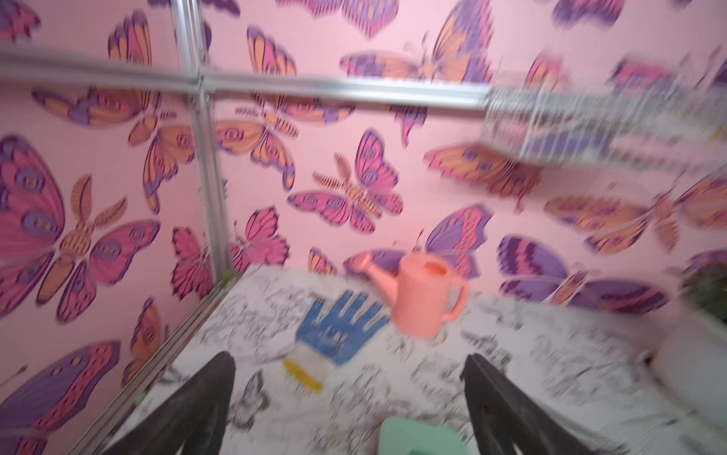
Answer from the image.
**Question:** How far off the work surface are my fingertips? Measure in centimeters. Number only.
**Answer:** 28.0

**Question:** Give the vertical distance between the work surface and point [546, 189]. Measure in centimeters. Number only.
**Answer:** 24.4

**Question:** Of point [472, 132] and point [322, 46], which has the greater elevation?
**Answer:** point [322, 46]

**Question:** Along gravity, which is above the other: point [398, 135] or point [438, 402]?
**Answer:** point [398, 135]

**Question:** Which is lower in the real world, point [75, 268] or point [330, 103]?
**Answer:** point [75, 268]

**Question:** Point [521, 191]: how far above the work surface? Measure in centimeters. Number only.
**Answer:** 23.3

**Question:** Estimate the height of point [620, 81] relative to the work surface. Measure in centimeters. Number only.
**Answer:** 42.5

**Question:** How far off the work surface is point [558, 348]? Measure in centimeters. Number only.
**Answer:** 0.0

